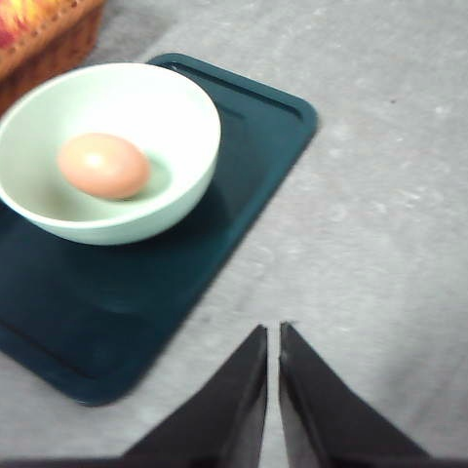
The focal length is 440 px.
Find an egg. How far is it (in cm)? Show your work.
Pixel: (103, 165)
Edge pixels: (98, 197), (108, 135)
Size in pixels = √((108 - 98)² + (197 - 135)²) = 63 px
True size ≈ 4.0 cm
Distance from the camera = focal length · true size / size in pixels = 440 · 4.0 / 63 = 27.9 cm
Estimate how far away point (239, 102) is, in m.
0.365
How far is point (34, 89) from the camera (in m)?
0.352
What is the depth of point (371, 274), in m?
0.286
